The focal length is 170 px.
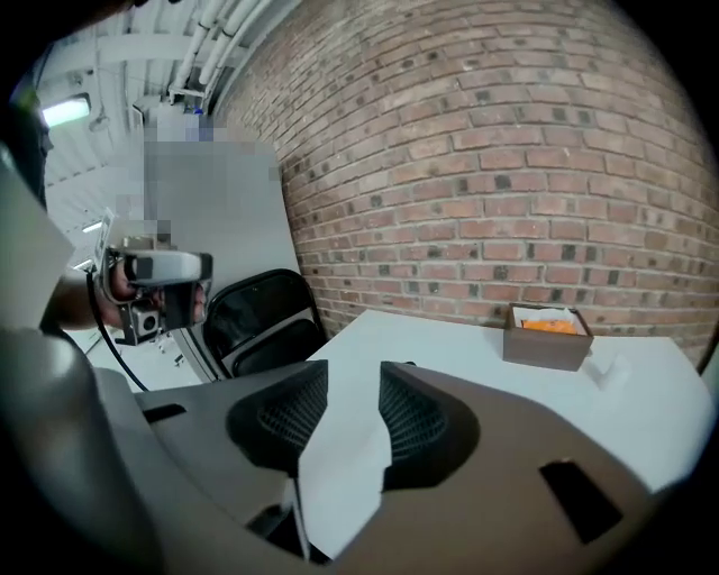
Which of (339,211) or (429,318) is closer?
(429,318)

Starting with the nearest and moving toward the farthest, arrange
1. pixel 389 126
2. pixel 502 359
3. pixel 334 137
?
1. pixel 502 359
2. pixel 389 126
3. pixel 334 137

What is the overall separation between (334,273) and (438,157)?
58.0 centimetres

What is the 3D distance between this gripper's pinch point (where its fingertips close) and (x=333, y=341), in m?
0.457

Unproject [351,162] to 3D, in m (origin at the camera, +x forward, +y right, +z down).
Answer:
(0.512, -0.017, -0.410)

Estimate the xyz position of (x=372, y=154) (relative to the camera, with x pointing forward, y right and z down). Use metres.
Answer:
(0.465, 0.052, -0.406)

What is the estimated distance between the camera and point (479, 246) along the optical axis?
0.397 meters

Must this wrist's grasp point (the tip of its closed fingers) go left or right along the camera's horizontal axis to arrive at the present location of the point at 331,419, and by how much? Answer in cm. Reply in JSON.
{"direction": "left", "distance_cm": 4.3}

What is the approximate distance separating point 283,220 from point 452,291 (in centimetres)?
70.4

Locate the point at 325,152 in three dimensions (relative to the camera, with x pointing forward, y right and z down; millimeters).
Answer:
(550, -119, -494)

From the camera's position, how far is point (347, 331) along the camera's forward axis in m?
0.578

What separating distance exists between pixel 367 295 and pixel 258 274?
0.419 metres

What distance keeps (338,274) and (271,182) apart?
1.614 feet

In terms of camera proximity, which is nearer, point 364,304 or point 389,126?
point 389,126

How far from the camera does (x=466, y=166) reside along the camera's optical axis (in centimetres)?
34.1

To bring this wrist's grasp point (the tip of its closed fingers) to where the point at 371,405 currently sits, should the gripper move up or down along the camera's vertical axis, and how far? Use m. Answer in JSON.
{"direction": "down", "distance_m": 0.213}

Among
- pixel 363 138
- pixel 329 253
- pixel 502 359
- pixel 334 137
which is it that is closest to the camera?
pixel 502 359

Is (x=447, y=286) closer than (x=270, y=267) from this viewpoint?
Yes

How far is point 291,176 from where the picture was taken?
0.692 m

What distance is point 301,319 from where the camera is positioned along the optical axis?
0.729 metres

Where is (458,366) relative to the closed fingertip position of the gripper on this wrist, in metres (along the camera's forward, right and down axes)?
(0.239, 0.256, 0.156)

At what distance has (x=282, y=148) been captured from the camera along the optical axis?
2.171 ft

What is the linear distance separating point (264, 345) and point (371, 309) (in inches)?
17.68

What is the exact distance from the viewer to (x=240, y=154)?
1.565ft

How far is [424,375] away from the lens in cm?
7.5

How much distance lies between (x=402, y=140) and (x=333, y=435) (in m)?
0.745

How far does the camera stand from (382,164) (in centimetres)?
46.2
